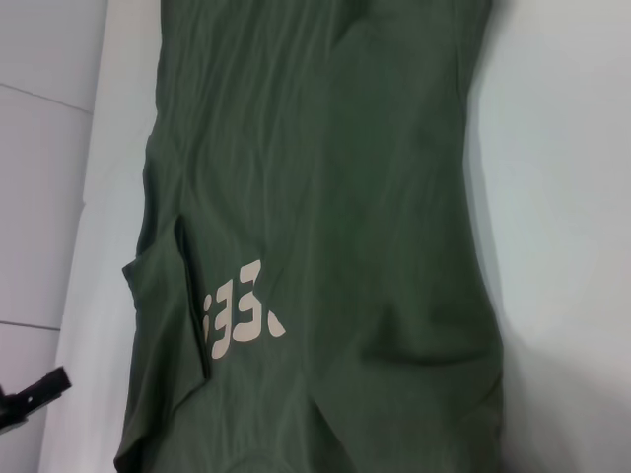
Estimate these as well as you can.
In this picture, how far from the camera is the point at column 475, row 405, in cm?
22.4
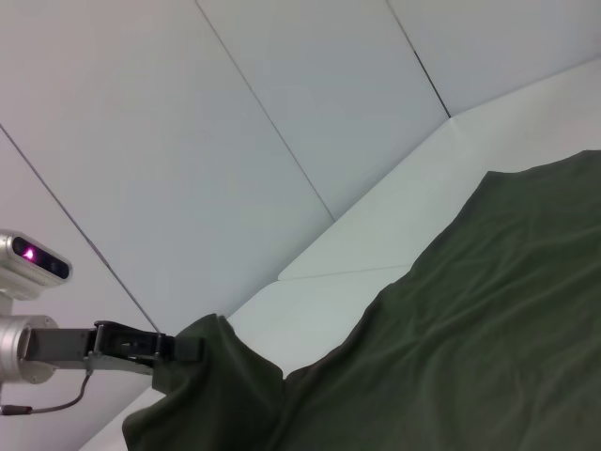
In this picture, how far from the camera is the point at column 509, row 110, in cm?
103.6
